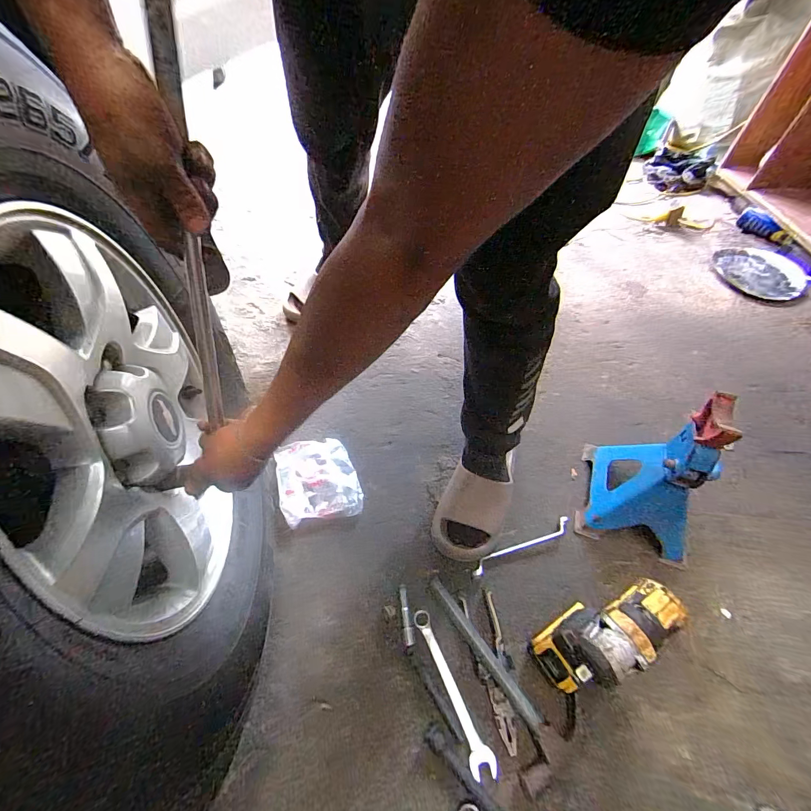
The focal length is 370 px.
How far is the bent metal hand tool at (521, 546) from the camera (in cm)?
66.3
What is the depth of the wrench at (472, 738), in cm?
55.1
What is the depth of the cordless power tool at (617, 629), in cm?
48.0
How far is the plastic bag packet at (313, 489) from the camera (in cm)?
73.7
